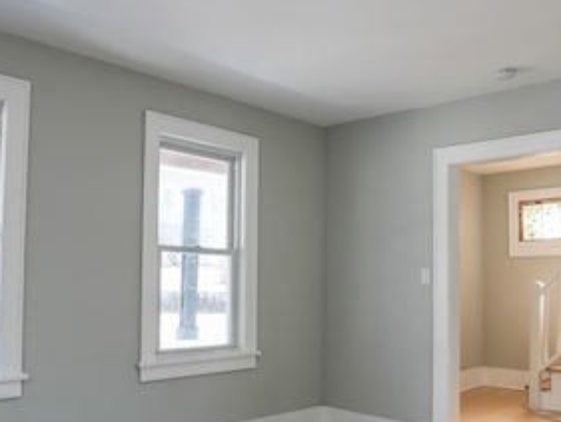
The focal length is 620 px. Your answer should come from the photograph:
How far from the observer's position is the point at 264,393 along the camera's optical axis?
4782 mm

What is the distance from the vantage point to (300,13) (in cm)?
325

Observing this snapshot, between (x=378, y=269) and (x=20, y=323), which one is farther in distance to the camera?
(x=378, y=269)

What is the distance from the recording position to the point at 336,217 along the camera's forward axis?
17.6ft

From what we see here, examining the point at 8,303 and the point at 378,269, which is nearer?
the point at 8,303

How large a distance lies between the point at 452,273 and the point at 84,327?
265cm

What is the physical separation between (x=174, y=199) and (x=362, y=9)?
1.91 m

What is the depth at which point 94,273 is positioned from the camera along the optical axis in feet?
12.4

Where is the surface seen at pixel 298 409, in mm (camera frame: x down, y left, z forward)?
(1663, -147, 5049)

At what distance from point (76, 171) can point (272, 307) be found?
197 cm

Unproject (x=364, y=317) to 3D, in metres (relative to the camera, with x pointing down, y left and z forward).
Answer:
(0.89, -0.69, 5.09)

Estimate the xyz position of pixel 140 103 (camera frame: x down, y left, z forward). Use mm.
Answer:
(-699, 927, 4121)

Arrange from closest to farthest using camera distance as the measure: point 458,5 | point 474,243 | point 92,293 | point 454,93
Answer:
1. point 458,5
2. point 92,293
3. point 454,93
4. point 474,243

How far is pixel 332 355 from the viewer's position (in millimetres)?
5254

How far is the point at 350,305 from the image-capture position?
5.19 meters

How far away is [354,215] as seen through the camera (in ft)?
17.2

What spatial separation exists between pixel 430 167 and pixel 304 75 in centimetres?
128

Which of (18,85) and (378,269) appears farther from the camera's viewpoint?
(378,269)

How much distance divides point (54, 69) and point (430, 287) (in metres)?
3.01

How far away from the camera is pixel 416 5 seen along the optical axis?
124 inches

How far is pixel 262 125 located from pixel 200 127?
668 mm

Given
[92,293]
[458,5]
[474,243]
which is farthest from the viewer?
[474,243]

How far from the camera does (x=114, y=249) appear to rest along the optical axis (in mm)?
3886
